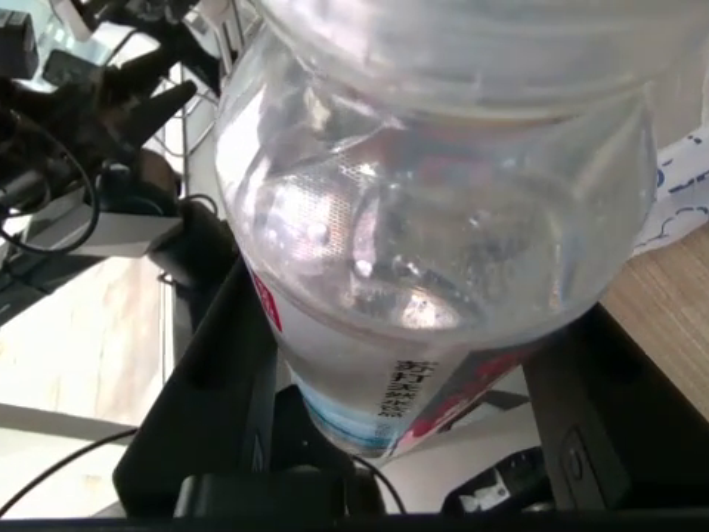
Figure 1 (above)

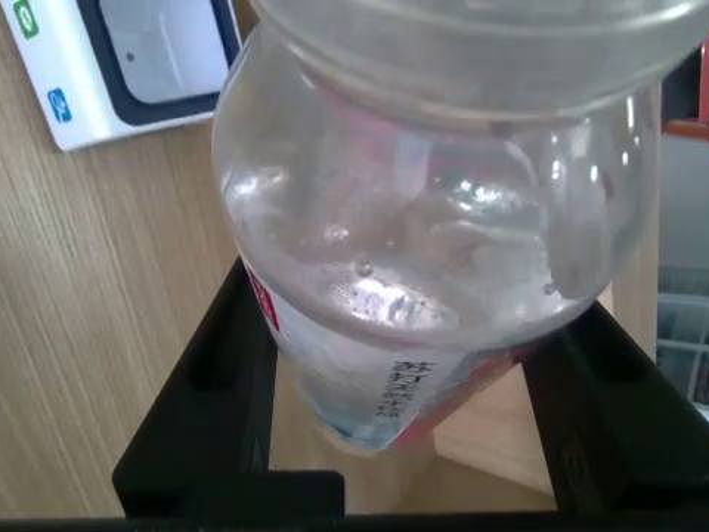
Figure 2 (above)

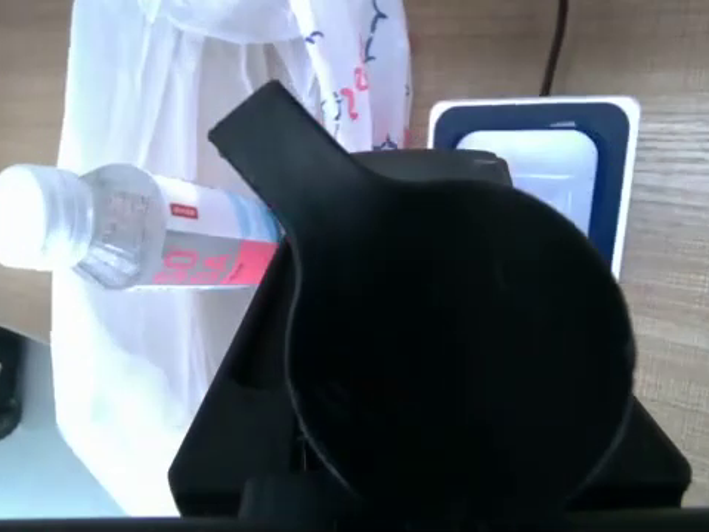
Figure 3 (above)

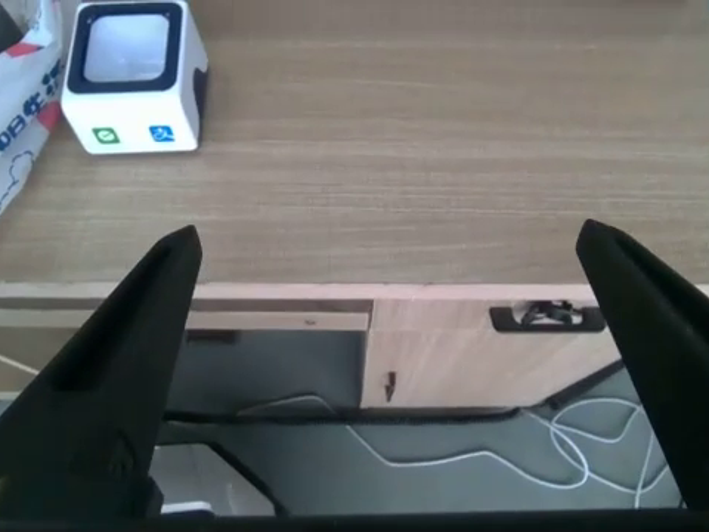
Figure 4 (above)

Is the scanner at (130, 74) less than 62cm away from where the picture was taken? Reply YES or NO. YES
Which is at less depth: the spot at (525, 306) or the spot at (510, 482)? the spot at (525, 306)
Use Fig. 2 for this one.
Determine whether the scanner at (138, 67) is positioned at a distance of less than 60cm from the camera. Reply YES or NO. YES
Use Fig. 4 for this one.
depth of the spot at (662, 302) roughly 9.0cm
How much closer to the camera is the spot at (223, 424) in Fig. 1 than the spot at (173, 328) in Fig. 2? 27.6cm
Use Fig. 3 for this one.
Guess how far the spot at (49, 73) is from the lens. roughly 47.9cm
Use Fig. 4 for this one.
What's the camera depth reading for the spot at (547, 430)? roughly 105.7cm
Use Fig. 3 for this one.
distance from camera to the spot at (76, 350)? roughly 29.0cm
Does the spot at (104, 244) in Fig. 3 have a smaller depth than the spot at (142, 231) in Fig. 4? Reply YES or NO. YES
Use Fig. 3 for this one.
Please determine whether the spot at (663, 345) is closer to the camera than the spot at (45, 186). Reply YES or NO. NO
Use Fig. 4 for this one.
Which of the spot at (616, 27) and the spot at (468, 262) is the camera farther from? the spot at (616, 27)
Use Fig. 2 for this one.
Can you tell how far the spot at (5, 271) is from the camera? roughly 26.5cm
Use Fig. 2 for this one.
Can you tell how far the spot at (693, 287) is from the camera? roughly 352.1cm
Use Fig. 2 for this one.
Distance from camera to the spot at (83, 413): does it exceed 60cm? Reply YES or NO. NO
